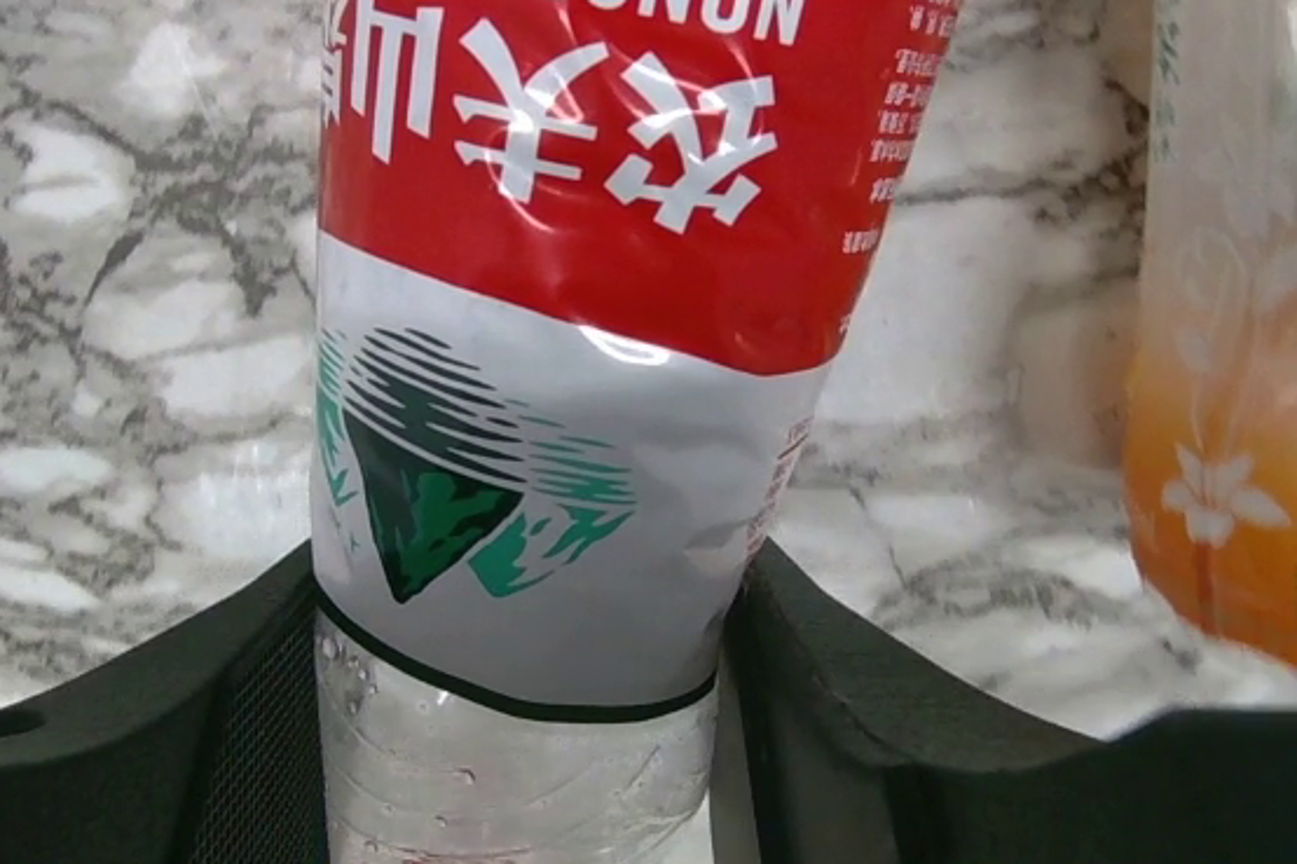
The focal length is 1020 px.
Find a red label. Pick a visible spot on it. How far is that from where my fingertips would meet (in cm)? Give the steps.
Where the fingertips would meet: pixel (536, 530), depth: about 14.9 cm
Red label: pixel (640, 5), depth: about 7.4 cm
Forward = object depth - fingertip depth = 7.4 - 14.9 = -7.5 cm
Right of the fingertips: about 1.1 cm
Down from the fingertips: about -4.7 cm
Distance = sqrt(forward^2 + right^2 + down^2) = sqrt((-7.5)^2 + 1.1^2 + (-4.7)^2) = 8.9 cm
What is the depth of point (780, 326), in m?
0.088
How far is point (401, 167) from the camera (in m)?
0.083
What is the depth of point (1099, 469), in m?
0.169
